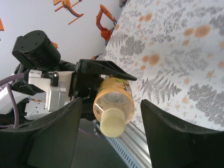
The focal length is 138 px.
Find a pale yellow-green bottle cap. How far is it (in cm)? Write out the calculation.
Position in the image: (112, 122)
Edges: (112, 108), (112, 137)
Apparent size = 137 - 108 = 29 px
Actual size ≈ 3.4 cm
Distance = focal length × actual size / apparent size = 138 × 3.4 / 29 = 16.2 cm
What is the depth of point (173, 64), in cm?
46.3
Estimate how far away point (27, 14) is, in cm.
60.7
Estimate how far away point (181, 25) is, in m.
0.480
